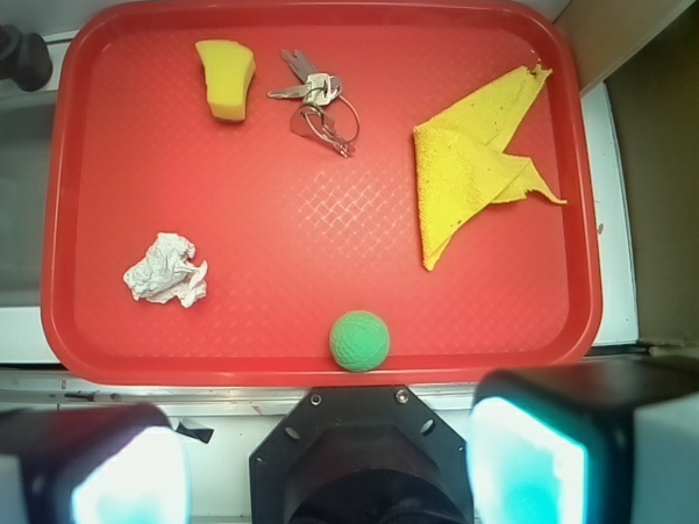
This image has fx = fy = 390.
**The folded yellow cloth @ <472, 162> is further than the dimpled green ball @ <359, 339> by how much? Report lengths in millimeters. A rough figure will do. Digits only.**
46

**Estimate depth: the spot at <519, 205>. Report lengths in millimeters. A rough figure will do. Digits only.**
337

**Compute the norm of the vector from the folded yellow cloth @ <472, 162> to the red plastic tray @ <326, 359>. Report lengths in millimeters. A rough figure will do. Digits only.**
205

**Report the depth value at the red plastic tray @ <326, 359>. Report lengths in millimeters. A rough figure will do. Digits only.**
305

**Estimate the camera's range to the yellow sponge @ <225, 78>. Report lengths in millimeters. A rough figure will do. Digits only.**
311

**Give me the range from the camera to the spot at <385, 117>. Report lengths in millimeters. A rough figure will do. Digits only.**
336

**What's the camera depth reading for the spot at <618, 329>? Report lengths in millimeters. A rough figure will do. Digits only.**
340

